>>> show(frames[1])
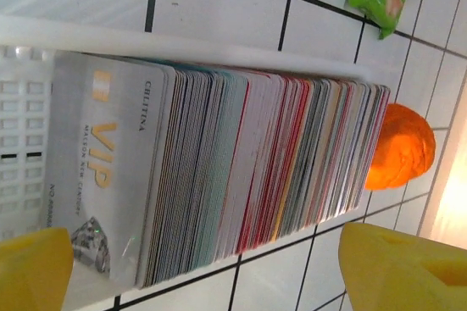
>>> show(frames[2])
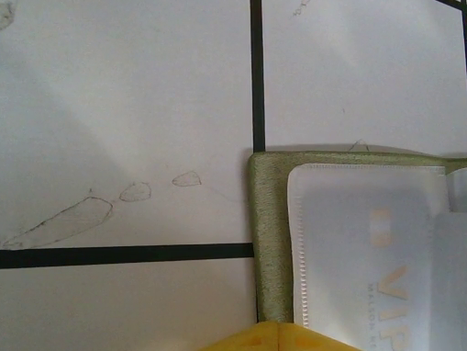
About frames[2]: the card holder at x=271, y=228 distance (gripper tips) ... 30 mm
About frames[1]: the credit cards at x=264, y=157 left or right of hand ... right
